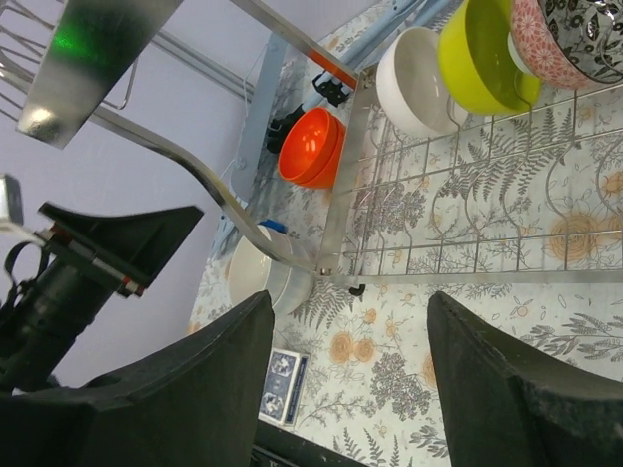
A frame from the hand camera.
The lateral offset of the yellow-green bowl seen at (492, 90) from the gripper fingertips is 11.7 centimeters right.
To grasp the patterned bowl seen at (572, 34), the jaws have to slide right.
The approach depth from the fingertips to the patterned bowl seen at (572, 34) is about 28.4 centimeters.
Looking down the gripper's axis, the fingertips are behind the yellow-green bowl seen at (492, 90) by 24.4 centimeters.
